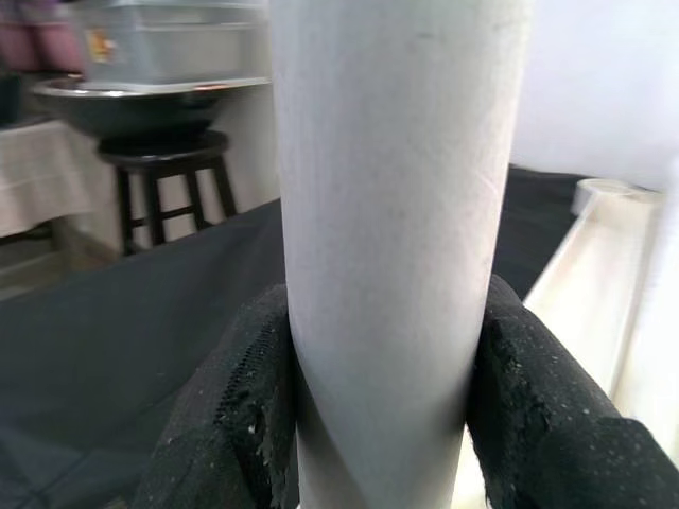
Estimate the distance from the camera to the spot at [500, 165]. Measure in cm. Approx. 6.0 centimetres.
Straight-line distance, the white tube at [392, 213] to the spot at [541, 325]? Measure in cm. Approx. 3.4 centimetres.
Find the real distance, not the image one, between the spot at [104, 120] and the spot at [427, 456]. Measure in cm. Approx. 92.2 centimetres.
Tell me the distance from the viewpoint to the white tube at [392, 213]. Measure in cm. Approx. 5.7 centimetres.
